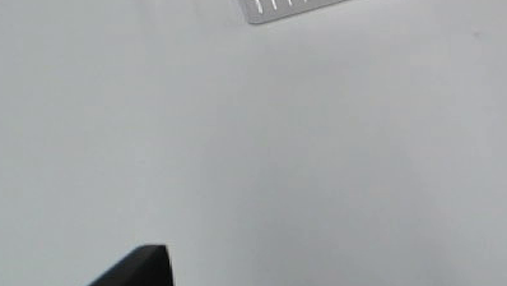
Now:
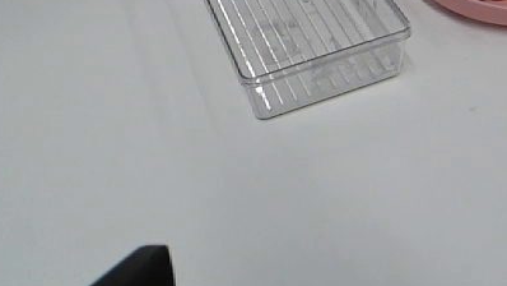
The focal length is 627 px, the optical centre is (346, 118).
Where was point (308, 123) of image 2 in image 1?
[303, 33]
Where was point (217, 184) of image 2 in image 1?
[202, 97]
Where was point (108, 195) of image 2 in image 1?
[87, 99]
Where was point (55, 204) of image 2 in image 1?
[30, 103]
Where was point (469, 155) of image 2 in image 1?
[468, 88]
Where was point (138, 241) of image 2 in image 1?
[119, 154]
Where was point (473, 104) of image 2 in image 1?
[481, 27]
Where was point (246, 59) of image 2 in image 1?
out of view
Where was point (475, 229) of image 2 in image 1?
[464, 172]
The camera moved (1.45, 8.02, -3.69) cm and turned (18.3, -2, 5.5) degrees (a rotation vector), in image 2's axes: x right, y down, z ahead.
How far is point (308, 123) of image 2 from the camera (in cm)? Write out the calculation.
In image 1: (303, 33)
Lens distortion: small
With the camera's turn undone = (303, 33) rotated by (-18.3, 2, -5.5) degrees = (327, 238)
Shift in y = 238 − 123 = 115 px
Pixels from centre = 238 − 118 = 120 px
Depth = (focal length × move down − pixels from centre × move ahead) / shift = (627 × 8.02 − 120 × (-3.69)) / 115 = (5028.54 − (-442.8)) / 115 = 5471.34 / 115 = 47.6 cm
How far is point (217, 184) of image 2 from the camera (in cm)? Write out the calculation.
In image 1: (202, 97)
Lens distortion: small
With the camera's turn undone = (202, 97) rotated by (-18.3, 2, -5.5) degrees = (228, 315)
Shift in y = 315 − 184 = 131 px
Pixels from centre = 315 − 118 = 197 px
Depth = (focal length × move down − pixels from centre × move ahead) / shift = (627 × 8.02 − 197 × (-3.69)) / 131 = (5028.54 − (-726.93)) / 131 = 5755.47 / 131 = 43.9 cm
